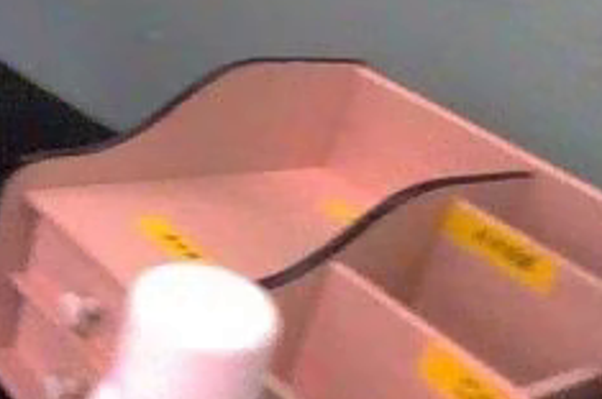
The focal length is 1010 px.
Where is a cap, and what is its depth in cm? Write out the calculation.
Pixel: (201, 328)
Edges: (125, 327), (265, 367)
Size in pixels = sqrt((265 - 125)^2 + (367 - 327)^2) = 146 px
Actual size: about 3.2 cm
Depth = focal length * actual size / size in pixels = 1010 * 3.2 / 146 = 22.1 cm
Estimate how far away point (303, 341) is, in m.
0.371
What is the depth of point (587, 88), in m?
0.477
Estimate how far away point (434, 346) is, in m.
0.325
